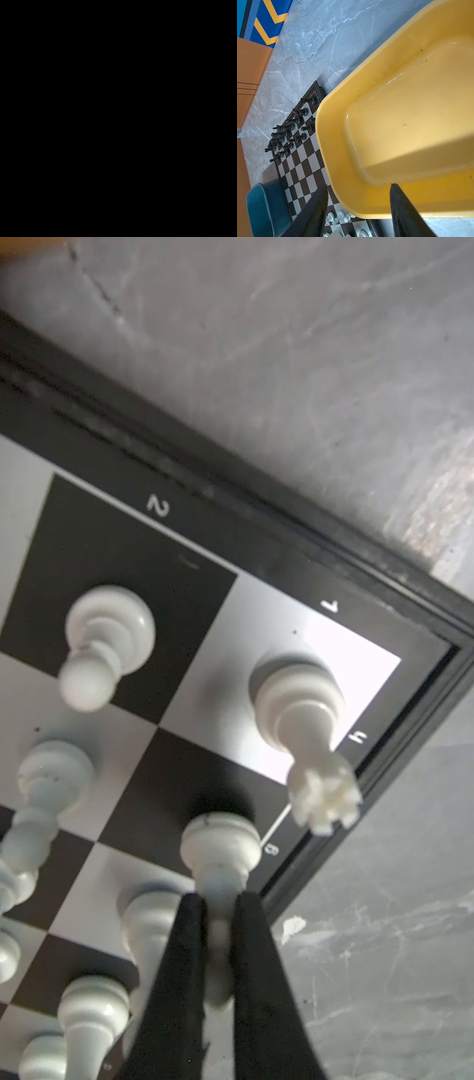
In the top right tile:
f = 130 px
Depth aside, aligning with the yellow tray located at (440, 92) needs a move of 10.4 centimeters right and 3.6 centimeters up.
